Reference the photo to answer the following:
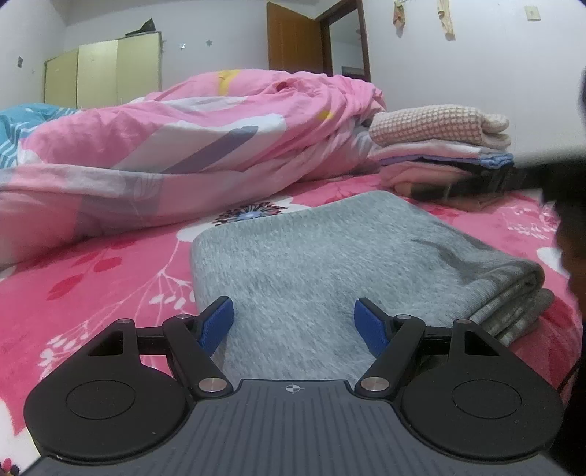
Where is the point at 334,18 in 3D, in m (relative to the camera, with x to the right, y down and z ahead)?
(0.476, -2.594, 2.401)

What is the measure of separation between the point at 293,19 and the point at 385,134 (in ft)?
8.803

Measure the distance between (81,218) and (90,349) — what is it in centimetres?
44.7

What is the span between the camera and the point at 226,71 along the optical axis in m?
0.648

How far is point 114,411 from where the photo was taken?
42 mm

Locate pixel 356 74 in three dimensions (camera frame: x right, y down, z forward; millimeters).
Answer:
(801, -2108, 2979)

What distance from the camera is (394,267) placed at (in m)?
0.181

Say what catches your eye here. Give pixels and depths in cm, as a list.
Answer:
- folded grey garment [330, 263]: 19.6 cm
- bed [110, 278]: 28.9 cm

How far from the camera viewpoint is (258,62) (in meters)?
2.486

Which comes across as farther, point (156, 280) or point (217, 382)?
point (156, 280)

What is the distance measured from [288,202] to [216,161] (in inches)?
6.88

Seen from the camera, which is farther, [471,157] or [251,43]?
[251,43]

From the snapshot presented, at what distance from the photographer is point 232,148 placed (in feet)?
1.549

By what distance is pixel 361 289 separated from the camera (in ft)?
0.538

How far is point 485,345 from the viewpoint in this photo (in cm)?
7.0

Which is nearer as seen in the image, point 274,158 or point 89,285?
point 89,285

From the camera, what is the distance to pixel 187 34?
209.7 centimetres

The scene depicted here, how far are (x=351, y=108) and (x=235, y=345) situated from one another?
84.2 centimetres
